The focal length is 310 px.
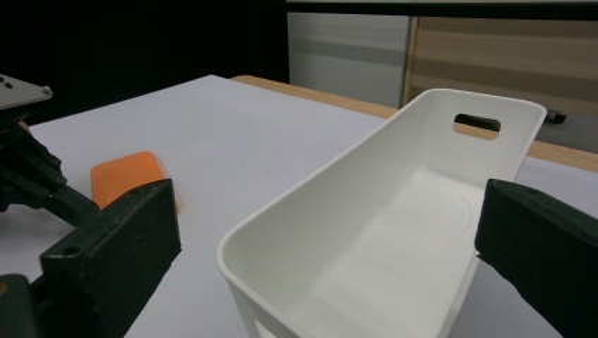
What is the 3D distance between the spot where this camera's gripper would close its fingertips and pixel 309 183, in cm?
7.1

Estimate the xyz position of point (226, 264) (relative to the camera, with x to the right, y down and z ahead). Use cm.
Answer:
(-3.2, 4.3, 13.7)

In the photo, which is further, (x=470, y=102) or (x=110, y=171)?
(x=110, y=171)

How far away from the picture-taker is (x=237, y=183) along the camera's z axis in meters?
0.349

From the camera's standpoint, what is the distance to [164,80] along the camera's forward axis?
46.82 inches

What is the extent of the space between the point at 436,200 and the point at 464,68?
123.5 cm

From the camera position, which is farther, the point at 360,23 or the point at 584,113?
the point at 360,23

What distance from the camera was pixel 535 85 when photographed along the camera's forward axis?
115.7cm

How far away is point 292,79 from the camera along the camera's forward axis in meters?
1.878

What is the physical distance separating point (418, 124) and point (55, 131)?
0.565 meters

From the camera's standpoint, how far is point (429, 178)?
33.1cm

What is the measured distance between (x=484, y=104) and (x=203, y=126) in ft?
1.274

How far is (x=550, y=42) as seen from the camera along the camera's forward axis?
108.0 cm

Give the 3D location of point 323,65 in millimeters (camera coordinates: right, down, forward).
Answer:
(140, -574, 1702)

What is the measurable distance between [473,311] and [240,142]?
1.092 ft

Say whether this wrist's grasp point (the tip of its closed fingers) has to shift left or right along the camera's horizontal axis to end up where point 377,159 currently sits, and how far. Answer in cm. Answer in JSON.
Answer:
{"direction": "right", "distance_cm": 5.5}

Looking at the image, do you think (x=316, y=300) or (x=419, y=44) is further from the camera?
(x=419, y=44)

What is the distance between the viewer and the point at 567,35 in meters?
1.045

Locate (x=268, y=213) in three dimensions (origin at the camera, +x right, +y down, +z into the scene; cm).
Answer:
(-1.6, 2.4, 16.2)

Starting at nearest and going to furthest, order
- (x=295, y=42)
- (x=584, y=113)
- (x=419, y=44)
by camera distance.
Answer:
(x=584, y=113)
(x=419, y=44)
(x=295, y=42)

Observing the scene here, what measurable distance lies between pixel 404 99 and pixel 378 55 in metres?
0.248

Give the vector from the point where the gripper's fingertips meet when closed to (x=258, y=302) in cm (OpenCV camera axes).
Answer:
(-2.4, 4.5, 0.6)

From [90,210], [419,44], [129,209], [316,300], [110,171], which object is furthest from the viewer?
[419,44]

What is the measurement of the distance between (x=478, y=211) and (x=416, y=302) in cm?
12.2

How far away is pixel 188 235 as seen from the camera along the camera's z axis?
28.3cm

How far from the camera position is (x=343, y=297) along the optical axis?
0.708ft

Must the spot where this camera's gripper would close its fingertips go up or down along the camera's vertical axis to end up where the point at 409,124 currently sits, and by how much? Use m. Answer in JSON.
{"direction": "up", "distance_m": 0.047}
